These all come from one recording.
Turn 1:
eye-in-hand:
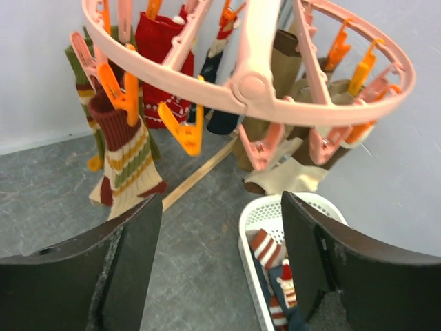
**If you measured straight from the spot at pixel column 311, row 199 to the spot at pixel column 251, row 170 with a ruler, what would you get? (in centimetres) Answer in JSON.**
{"estimate_cm": 14.1}

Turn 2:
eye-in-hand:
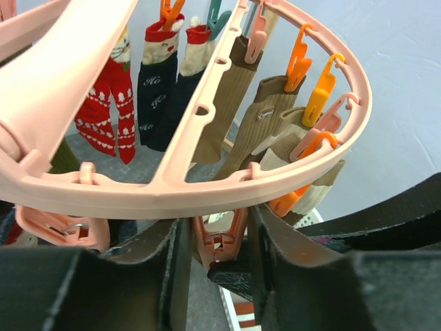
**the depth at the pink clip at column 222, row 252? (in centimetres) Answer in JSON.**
{"estimate_cm": 14.6}

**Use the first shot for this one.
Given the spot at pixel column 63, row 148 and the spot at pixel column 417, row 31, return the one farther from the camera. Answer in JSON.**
{"estimate": "spot at pixel column 63, row 148"}

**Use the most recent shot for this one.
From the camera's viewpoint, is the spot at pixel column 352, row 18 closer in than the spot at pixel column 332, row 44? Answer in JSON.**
{"estimate": false}

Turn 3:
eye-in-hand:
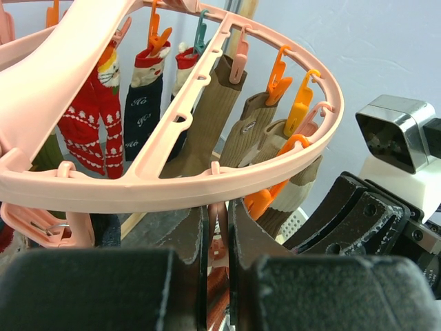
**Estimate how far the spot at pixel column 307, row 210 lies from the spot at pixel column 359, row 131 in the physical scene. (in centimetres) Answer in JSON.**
{"estimate_cm": 25.3}

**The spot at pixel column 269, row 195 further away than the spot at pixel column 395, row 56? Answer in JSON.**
{"estimate": false}

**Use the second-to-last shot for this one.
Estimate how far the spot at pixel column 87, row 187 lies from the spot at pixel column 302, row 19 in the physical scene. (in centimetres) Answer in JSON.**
{"estimate_cm": 20.4}

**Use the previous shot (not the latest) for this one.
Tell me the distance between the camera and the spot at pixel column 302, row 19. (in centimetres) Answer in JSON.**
{"estimate_cm": 21.4}

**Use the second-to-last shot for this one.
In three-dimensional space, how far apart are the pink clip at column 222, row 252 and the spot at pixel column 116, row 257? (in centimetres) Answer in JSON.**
{"estimate_cm": 8.4}

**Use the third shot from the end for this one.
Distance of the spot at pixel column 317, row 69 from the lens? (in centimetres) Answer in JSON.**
{"estimate_cm": 22.2}

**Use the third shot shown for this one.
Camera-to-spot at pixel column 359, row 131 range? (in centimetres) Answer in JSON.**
{"estimate_cm": 55.7}

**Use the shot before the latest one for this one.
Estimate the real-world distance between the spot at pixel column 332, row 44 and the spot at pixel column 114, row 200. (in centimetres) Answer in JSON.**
{"estimate_cm": 18.8}

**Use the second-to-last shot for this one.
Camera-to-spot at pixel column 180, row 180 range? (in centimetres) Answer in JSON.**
{"estimate_cm": 10.9}

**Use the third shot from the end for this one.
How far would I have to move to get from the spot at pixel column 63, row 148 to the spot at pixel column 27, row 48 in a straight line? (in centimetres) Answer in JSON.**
{"estimate_cm": 21.0}

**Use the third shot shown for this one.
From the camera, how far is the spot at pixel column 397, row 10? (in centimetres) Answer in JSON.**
{"estimate_cm": 45.2}

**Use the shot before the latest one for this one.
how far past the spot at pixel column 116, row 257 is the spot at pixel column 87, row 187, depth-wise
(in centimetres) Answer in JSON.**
{"estimate_cm": 2.6}

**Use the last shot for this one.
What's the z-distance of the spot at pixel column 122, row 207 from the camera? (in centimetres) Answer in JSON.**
{"estimate_cm": 10.6}

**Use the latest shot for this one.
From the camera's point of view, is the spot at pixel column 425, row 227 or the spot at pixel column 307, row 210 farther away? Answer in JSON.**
{"estimate": "spot at pixel column 307, row 210"}

